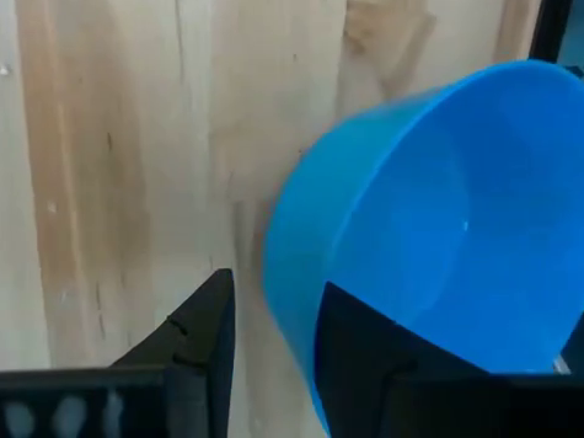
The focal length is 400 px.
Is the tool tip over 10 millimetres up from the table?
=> yes
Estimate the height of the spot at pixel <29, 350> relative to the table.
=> It's 0 millimetres up.
